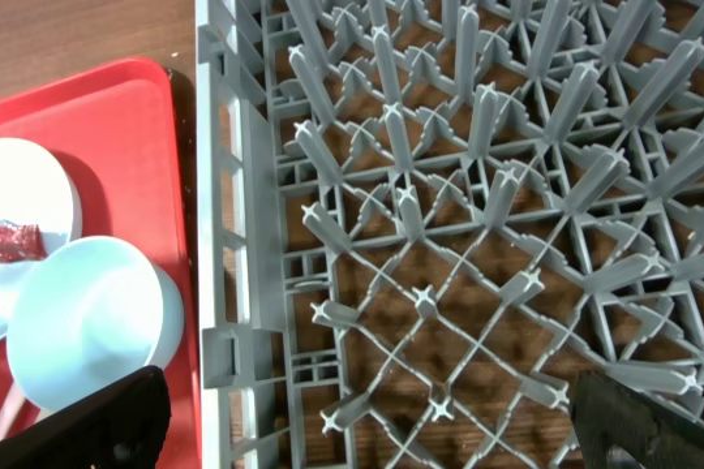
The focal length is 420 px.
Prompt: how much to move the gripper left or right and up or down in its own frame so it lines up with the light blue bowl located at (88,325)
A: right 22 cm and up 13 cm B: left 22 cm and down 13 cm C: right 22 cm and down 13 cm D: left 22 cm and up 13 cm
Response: B: left 22 cm and down 13 cm

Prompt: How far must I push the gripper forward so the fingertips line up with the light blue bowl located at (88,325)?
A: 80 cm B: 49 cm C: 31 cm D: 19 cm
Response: D: 19 cm

